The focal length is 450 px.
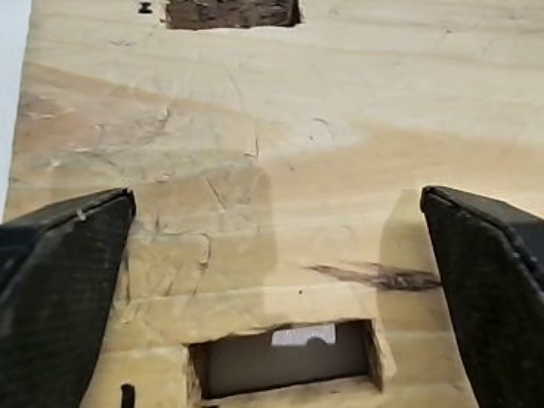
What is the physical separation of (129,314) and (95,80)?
0.205 feet

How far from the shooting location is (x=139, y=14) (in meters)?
0.129

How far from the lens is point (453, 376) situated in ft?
0.296

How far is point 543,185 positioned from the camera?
10.8 centimetres

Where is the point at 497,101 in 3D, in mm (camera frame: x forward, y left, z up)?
(119, -60, 27)

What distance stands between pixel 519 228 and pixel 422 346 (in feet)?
0.110

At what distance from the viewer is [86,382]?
0.080m

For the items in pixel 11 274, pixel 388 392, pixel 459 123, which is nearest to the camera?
pixel 11 274

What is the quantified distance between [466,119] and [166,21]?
3.45 inches

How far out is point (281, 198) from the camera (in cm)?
10.4

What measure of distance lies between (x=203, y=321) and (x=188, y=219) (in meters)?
0.023

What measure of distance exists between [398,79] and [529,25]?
46 millimetres

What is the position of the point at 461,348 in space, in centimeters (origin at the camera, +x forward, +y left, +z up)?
(8.5, -3.5, -2.6)

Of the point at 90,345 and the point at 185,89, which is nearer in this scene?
the point at 90,345

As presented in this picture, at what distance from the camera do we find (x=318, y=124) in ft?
0.373

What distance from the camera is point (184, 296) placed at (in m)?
0.094

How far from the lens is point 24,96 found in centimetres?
11.3

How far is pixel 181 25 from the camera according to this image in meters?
0.126

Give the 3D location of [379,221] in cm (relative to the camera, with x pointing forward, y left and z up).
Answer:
(10.4, -2.5, -0.4)

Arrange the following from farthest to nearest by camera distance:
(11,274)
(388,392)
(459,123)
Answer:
1. (459,123)
2. (388,392)
3. (11,274)

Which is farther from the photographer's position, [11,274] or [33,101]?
[33,101]

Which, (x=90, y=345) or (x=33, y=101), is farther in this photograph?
(x=33, y=101)
